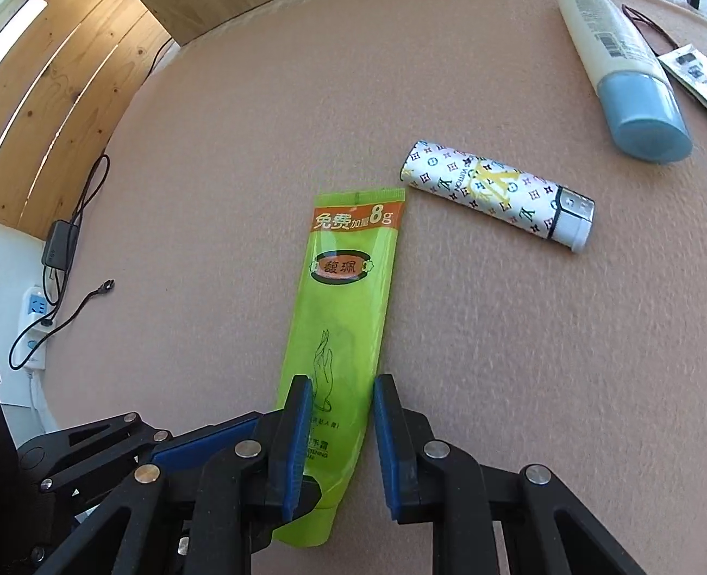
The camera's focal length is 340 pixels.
distance camera to the patterned lighter at (498, 193) (cm)	10.7
the table at (210, 204) camera distance (cm)	18.8
distance between the green hand cream tube at (345, 313) and the table at (210, 204) (cm)	12.6
real distance the patterned lighter at (498, 193) to point (186, 480) (cm)	12.8
the green hand cream tube at (345, 313) camera depth (cm)	11.7
depth order point (562, 344) vs point (186, 480) - farther	point (562, 344)
point (232, 121) depth (from camera) (cm)	20.4
